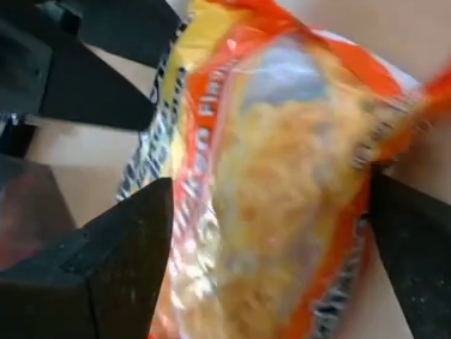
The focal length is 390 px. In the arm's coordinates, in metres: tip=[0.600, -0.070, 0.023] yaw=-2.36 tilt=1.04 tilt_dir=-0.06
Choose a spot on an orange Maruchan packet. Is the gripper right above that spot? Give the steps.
Orange Maruchan packet: at (288, 109)
Spot straight below the gripper: (272, 195)
Gap right in the picture ≈ 0.013 m
Gap up in the picture ≈ 0.020 m
Picture right, in the arm's axes = (cos(yaw), sin(yaw)) = (cos(-2.36), sin(-2.36)) = (-0.710, -0.704)
Picture up, in the arm's axes = (-sin(yaw), cos(yaw)) = (0.704, -0.710)
Move = gap right × picture right + gap up × picture up = 0.013 × (-0.710, -0.704) + 0.020 × (0.704, -0.710) = (0.005, -0.023) m
New position = tip + move = (0.600, -0.070) + (0.005, -0.023) = (0.605, -0.093) m
Length of the move = √(0.005² + (-0.023)²) = 0.024 m
Lined up (within 0.02 m)? 0.024 ≥ 0.02, so no
